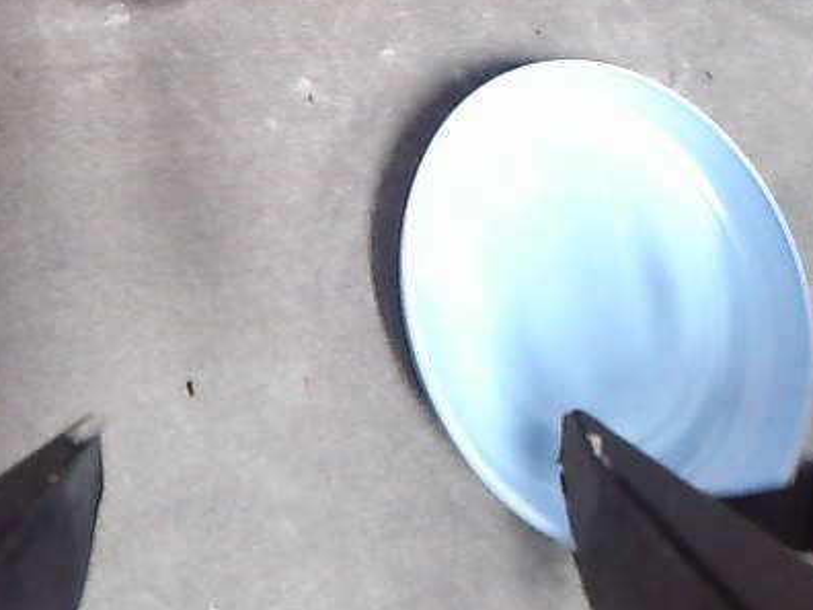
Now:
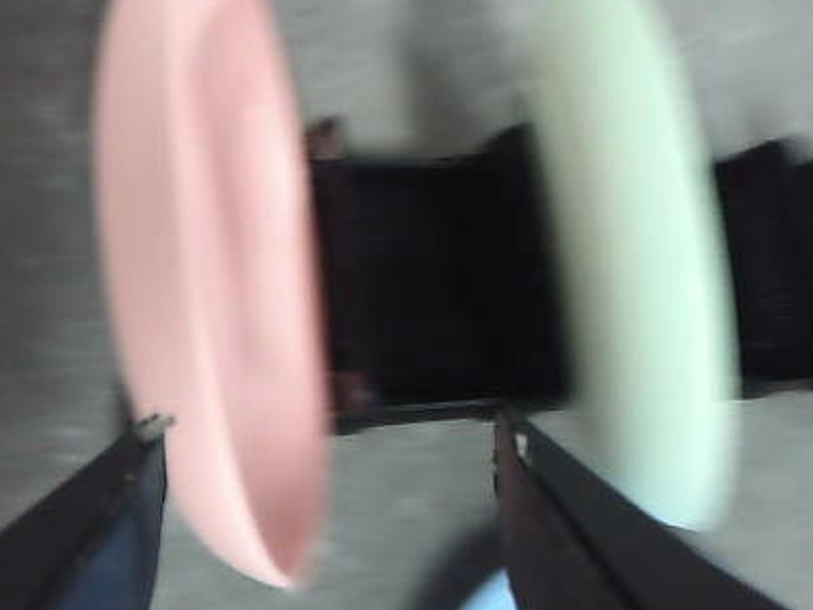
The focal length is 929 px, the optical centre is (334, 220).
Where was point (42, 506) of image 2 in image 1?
on the gripper
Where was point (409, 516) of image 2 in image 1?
[390, 63]
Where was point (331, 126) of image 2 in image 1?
out of view
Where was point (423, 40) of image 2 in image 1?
out of view
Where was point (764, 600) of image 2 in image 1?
on the gripper
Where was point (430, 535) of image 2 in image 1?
[412, 81]
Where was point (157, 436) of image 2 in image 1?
on the gripper
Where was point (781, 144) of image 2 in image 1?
out of view
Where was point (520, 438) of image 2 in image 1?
on the gripper
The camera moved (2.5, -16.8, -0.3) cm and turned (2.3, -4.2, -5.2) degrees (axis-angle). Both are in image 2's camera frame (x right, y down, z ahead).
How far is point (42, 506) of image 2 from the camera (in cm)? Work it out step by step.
Match in image 1: it moves with the camera, so can't triangulate
Estimated depth ≈ 9.7 cm
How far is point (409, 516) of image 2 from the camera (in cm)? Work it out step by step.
Match in image 1: (390, 63)
Lens distortion: small
Without the rotation = (390, 63) rotated by (-2.3, 4.2, 5.2) degrees = (471, 109)
Parallax in y = 109 − 516 = -407 px
Pixels from centre = 109 − 220 = -111 px
Depth = (focal length × move down − pixels from centre × move ahead) / parallax = (929 × (-16.8) − (-111) × (-0.3)) / (-407) = (-15607.2 − 33.3) / (-407) = -15640.5 / (-407) = 38.4 cm
